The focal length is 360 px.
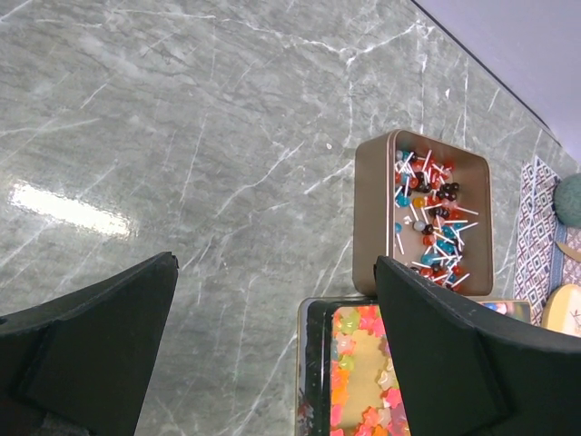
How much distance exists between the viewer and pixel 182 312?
30.6 centimetres

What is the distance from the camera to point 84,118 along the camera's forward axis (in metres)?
0.282

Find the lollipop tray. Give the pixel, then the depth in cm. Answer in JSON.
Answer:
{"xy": [368, 219], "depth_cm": 39.3}

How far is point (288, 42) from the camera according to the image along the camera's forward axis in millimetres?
390

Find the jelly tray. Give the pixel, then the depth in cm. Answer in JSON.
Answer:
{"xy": [310, 362], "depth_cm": 33.9}

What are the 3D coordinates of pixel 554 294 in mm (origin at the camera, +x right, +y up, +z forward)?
(472, -132, 625)

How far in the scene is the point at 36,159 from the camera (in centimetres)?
26.3

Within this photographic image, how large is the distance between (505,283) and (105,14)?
628mm

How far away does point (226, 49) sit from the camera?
35.1cm

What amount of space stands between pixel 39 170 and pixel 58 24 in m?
0.119

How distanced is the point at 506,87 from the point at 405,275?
674 mm

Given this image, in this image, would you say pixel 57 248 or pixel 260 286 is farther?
pixel 260 286

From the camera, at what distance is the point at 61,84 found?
0.275 m

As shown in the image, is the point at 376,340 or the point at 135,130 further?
the point at 376,340

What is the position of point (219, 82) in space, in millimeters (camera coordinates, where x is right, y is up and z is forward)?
(-68, 134, 344)

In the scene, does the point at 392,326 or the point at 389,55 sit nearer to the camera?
the point at 392,326

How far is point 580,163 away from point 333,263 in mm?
666

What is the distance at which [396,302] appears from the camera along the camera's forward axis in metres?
0.122

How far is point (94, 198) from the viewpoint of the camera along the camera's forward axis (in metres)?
0.280
